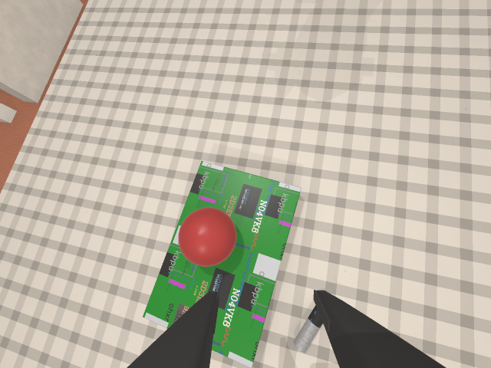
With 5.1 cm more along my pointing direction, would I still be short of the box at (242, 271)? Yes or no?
yes
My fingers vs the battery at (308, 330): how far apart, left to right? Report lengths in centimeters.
5.8 cm right
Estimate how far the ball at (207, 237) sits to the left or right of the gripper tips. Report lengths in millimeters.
40 mm left
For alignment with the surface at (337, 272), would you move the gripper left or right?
right
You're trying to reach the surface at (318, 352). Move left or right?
right
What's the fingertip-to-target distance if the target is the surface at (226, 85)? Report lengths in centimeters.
30.9 cm
